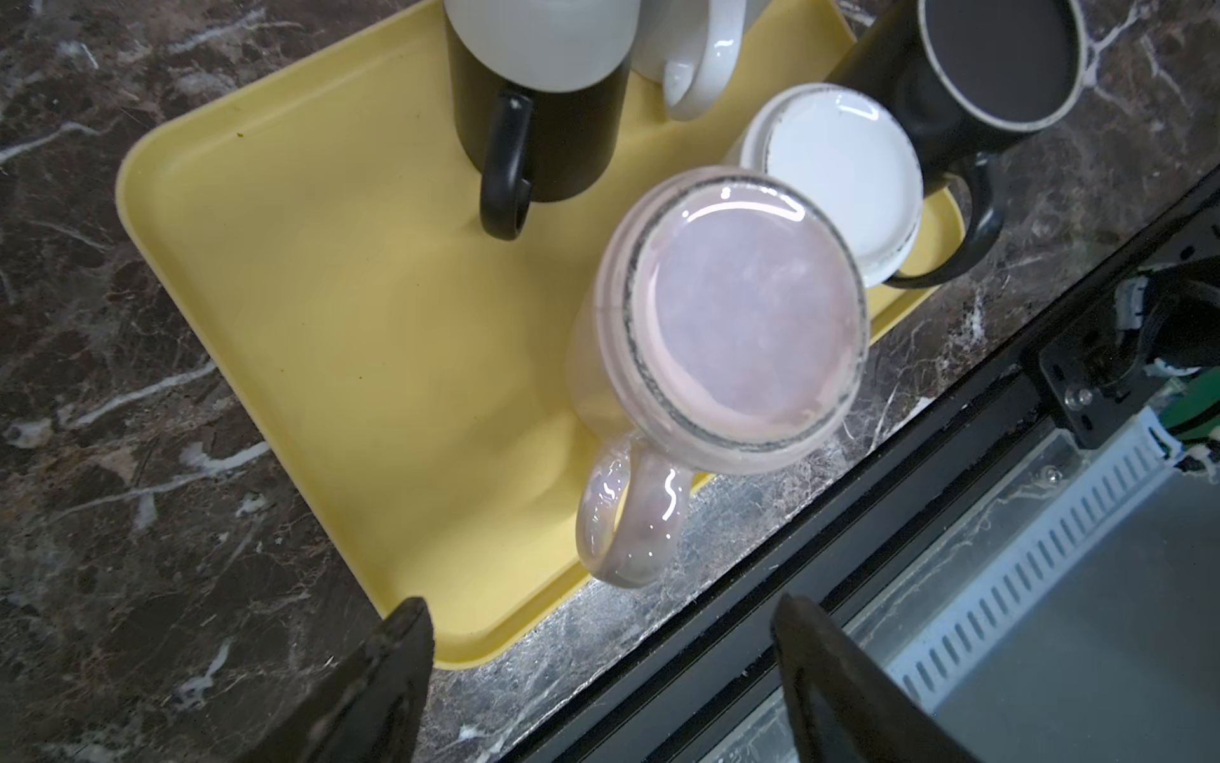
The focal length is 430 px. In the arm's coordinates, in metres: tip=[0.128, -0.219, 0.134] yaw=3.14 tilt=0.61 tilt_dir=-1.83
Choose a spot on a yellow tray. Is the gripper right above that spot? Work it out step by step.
Yellow tray: pixel (297, 264)
Where the gripper would land: (558, 521)
Offset right in the picture ~ -0.126 m
Offset up in the picture ~ 0.117 m
Picture right, in the arm's axes = (cos(yaw), sin(yaw)) = (cos(3.14), sin(3.14)) = (-1.000, 0.002)
Picture up, in the arm's axes = (-sin(yaw), cos(yaw)) = (-0.002, -1.000)
Move = offset right * picture right + offset up * picture up = -0.126 * (-1.000, 0.002) + 0.117 * (-0.002, -1.000) = (0.126, -0.117) m
New position = tip + move = (0.128, -0.219) + (0.126, -0.117) = (0.254, -0.336) m
Distance to move = sqrt(0.126**2 + (-0.117)**2) = 0.172 m
Lined up (within 0.02 m)? 0.172 >= 0.02, so no
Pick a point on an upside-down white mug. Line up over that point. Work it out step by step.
Upside-down white mug: pixel (839, 166)
Where the gripper would land: (558, 521)
Offset right in the picture ~ 0.103 m
Offset up in the picture ~ 0.138 m
Picture right, in the arm's axes = (cos(yaw), sin(yaw)) = (cos(3.14), sin(3.14)) = (-1.000, 0.002)
Picture up, in the arm's axes = (-sin(yaw), cos(yaw)) = (-0.002, -1.000)
Move = offset right * picture right + offset up * picture up = 0.103 * (-1.000, 0.002) + 0.138 * (-0.002, -1.000) = (-0.103, -0.138) m
New position = tip + move = (0.128, -0.219) + (-0.103, -0.138) = (0.025, -0.357) m
Distance to move = sqrt((-0.103)**2 + (-0.138)**2) = 0.172 m
Lined up to begin with (within 0.02 m)? 0.172 >= 0.02, so no
